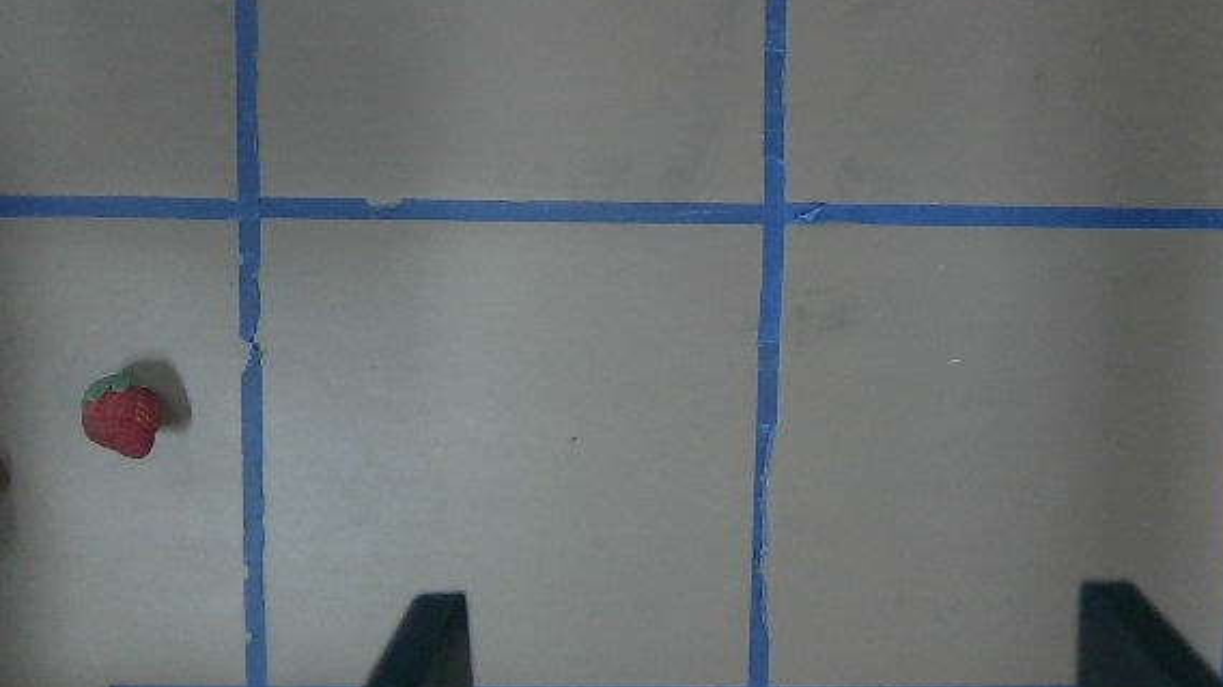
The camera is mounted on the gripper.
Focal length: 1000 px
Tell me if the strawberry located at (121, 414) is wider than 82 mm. No.
